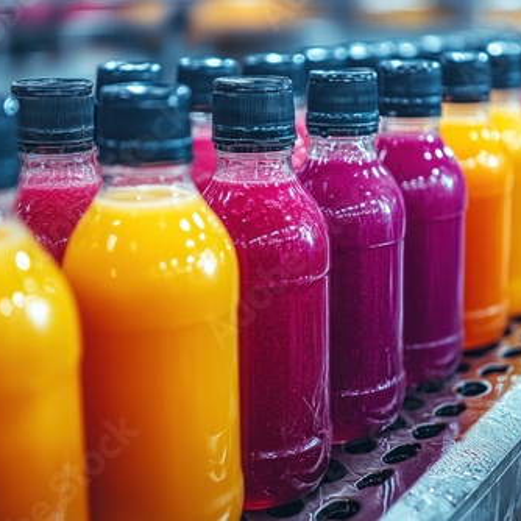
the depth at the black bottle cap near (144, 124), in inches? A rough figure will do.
24 in
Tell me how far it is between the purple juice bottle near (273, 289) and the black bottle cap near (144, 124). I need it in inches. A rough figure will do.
4 in
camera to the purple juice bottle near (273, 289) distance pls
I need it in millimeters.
670 mm
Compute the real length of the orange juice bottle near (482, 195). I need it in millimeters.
165 mm
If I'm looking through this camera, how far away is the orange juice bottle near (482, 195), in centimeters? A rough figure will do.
86 cm
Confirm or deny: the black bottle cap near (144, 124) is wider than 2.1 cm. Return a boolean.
true
